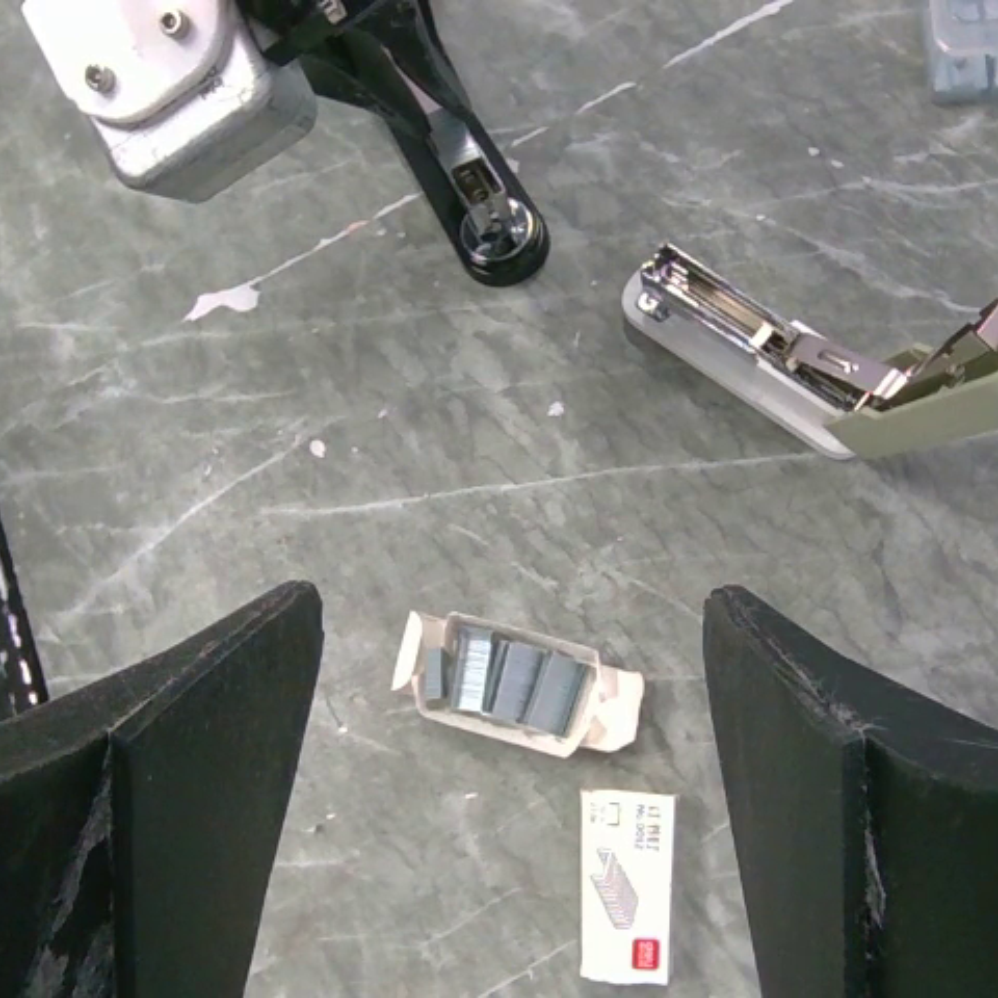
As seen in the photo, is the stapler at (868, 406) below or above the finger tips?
above
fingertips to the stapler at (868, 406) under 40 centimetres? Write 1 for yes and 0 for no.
1
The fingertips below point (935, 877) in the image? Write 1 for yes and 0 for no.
0
